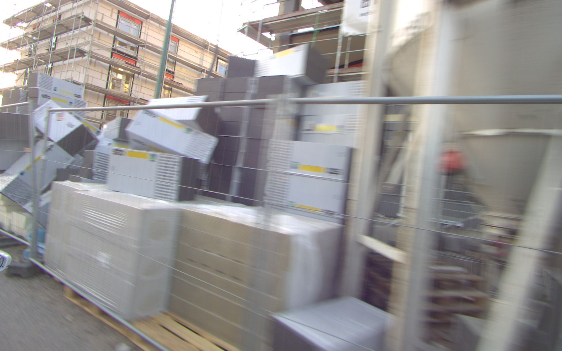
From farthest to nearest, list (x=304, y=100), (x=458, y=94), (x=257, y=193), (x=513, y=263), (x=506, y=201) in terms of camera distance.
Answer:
(x=257, y=193)
(x=506, y=201)
(x=513, y=263)
(x=304, y=100)
(x=458, y=94)

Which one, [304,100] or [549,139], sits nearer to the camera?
[304,100]

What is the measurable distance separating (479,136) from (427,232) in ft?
3.13

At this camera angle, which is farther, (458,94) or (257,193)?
(257,193)

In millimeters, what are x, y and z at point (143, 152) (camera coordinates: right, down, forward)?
(-1817, -389, 3783)

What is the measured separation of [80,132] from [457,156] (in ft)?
18.4

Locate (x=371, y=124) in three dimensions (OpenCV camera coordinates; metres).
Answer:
(0.95, -0.60, 3.06)

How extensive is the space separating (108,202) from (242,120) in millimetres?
1927

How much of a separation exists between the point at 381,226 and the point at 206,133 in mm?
5635

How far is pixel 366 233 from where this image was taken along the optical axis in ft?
9.95

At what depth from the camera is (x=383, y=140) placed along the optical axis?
344 cm

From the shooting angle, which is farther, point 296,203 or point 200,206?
point 296,203

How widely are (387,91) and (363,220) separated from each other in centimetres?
202

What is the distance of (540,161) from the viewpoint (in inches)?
89.8

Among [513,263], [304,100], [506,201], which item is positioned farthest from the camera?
[506,201]

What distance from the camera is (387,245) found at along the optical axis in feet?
27.6

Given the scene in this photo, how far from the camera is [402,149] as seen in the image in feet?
11.6

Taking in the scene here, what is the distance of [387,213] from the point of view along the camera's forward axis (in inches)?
328

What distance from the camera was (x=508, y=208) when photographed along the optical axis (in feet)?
8.60

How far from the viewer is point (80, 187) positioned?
3434mm

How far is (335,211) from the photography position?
334 cm

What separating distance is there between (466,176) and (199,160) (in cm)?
286

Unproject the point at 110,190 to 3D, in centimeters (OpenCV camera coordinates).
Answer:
(-203, 8, 342)
